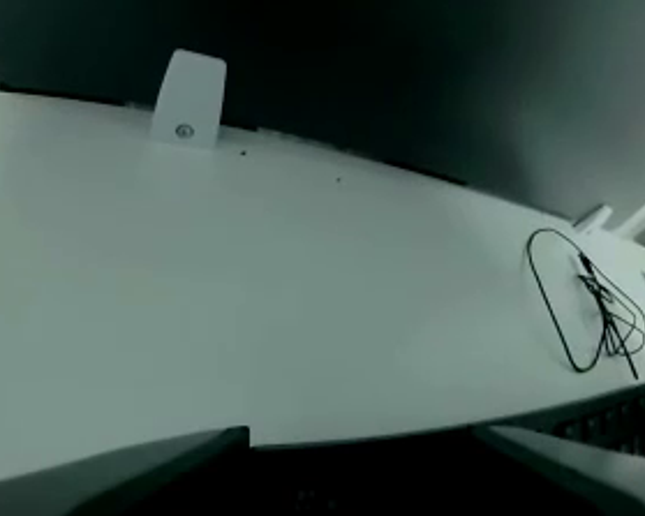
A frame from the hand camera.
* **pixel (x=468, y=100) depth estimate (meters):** 0.246
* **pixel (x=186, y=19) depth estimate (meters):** 0.169
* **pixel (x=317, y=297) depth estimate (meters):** 0.183
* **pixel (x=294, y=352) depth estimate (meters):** 0.158
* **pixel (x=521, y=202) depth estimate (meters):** 0.377
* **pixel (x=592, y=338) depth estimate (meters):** 0.278
